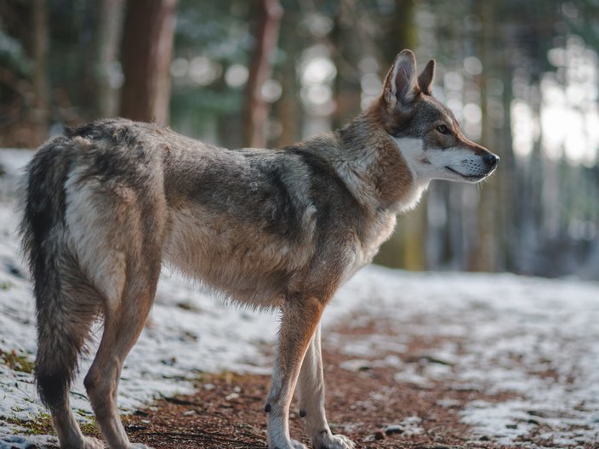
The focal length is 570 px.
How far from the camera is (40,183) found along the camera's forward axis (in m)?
3.05

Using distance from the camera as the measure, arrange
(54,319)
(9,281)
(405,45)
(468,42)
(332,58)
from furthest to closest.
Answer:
1. (468,42)
2. (332,58)
3. (405,45)
4. (9,281)
5. (54,319)

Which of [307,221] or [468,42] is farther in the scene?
[468,42]

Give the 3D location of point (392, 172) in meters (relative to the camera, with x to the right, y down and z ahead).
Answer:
(0.67, -0.38, 4.08)

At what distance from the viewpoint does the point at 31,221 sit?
10.1ft

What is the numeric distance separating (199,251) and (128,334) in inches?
25.1

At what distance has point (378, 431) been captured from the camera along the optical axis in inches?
161

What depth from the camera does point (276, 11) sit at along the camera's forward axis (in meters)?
12.6

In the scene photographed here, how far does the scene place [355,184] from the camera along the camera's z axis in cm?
389

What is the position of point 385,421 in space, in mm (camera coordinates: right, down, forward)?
(668, 1522, 4378)

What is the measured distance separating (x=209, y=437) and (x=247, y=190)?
1573 mm

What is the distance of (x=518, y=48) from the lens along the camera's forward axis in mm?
27673

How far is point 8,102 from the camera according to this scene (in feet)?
43.7

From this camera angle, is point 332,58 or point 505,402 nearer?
point 505,402

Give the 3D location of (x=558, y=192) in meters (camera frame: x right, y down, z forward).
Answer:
(18.15, -2.23, 39.27)

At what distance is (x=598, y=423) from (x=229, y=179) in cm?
327

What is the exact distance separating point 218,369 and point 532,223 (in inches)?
1378

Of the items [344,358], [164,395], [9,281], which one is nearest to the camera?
[164,395]

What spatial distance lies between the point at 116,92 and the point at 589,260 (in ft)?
78.7

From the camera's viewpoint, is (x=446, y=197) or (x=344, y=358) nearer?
(x=344, y=358)

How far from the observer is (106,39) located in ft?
50.4

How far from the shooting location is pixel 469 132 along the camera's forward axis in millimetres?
29769

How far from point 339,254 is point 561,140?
34.9 m
